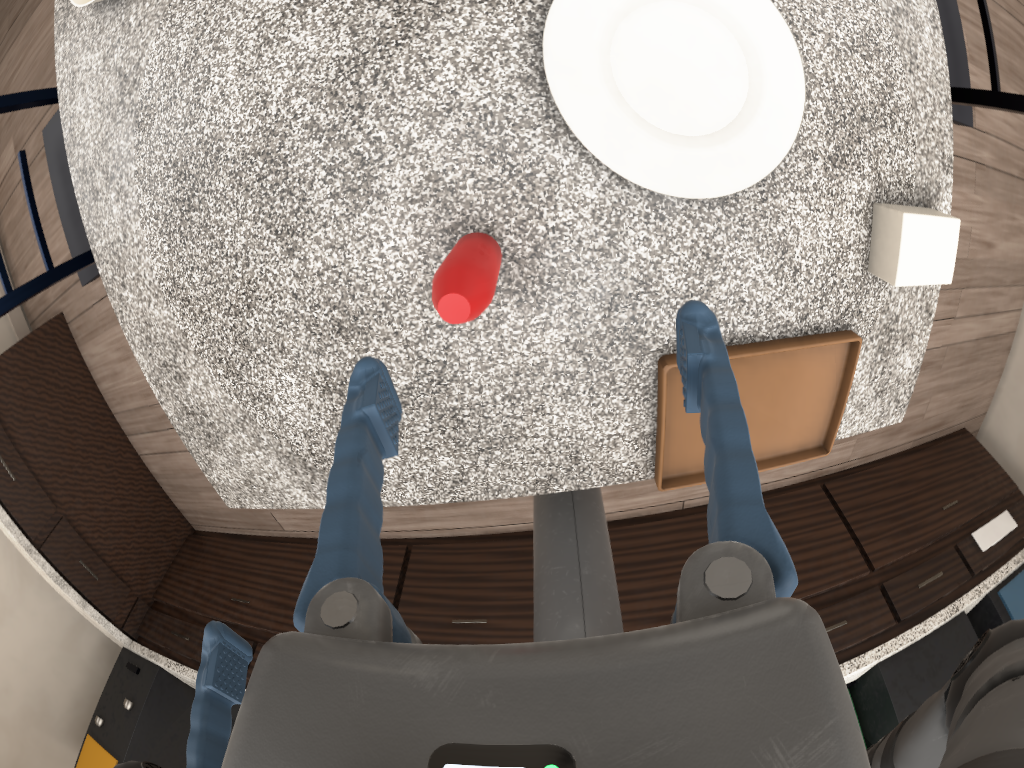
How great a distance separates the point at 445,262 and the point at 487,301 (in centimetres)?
4.0

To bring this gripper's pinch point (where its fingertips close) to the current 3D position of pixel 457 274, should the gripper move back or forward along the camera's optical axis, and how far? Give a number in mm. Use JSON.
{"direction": "forward", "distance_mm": 72}

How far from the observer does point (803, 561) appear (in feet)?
3.889

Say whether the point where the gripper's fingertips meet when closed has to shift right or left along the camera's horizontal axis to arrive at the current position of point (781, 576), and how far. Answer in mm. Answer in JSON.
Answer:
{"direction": "right", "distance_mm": 43}

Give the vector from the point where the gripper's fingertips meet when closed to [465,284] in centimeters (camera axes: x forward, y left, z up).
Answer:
(6.8, 3.6, 4.9)

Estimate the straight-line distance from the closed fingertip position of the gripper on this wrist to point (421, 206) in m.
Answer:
0.227

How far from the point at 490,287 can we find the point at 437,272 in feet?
0.122

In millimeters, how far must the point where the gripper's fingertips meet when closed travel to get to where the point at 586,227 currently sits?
210

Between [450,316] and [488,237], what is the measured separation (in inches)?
4.90

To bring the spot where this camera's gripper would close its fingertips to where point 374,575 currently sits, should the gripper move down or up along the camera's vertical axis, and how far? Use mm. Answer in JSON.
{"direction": "down", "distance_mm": 62}

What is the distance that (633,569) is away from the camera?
1383mm

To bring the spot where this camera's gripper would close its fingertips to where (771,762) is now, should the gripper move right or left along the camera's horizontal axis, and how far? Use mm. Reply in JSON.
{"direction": "right", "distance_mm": 23}

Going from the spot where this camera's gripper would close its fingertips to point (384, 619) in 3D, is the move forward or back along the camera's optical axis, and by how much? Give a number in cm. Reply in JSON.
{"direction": "back", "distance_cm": 10.4}

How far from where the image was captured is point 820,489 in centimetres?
142.7

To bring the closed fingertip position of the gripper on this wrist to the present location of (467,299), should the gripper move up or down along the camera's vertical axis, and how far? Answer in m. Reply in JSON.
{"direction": "up", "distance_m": 0.039}

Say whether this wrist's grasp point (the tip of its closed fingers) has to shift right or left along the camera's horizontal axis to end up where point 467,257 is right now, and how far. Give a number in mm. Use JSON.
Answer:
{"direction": "left", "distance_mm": 38}

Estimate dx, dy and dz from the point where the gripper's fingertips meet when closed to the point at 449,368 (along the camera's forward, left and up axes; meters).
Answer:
(0.239, 0.072, 0.005)

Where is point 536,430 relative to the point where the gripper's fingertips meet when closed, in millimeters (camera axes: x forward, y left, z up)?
(277, -19, -62)

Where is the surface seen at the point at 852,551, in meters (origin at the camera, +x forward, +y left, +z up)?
(1.130, -1.333, -0.656)

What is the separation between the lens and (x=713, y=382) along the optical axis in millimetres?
116
